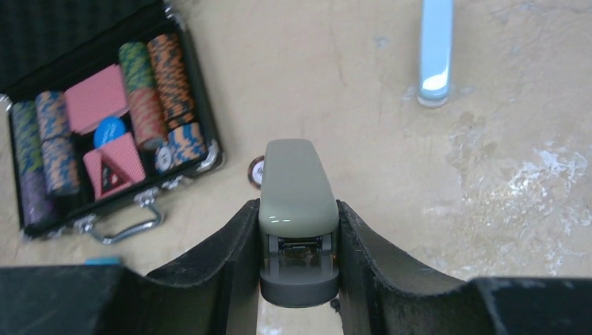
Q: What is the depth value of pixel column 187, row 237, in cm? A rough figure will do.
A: 42
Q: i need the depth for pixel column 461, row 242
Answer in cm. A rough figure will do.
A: 33
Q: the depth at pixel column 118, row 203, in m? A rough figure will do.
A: 0.41
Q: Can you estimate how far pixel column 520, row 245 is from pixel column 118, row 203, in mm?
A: 433
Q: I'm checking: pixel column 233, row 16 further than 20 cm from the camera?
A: yes
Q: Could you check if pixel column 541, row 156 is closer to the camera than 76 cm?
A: yes
